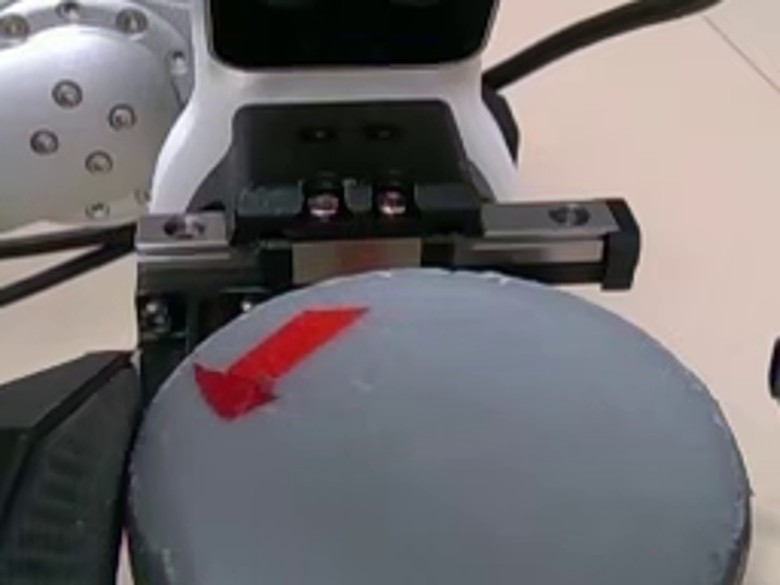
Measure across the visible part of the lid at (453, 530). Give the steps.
Real size ≈ 4.5 cm
Endpoints: (135, 530), (748, 530)
Size in the image = 748 − 135 = 613 px
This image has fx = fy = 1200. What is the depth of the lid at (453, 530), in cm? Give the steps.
Distance = focal length × real size ÷ size in the image = 1200 × 4.5 ÷ 613 = 8.8 cm
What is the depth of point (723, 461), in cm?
9.1
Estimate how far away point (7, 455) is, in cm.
7.7
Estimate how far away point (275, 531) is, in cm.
8.6
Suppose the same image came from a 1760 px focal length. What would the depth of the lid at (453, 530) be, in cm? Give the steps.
Distance = focal length × real size ÷ size in the image = 1760 × 4.5 ÷ 613 = 12.9 cm
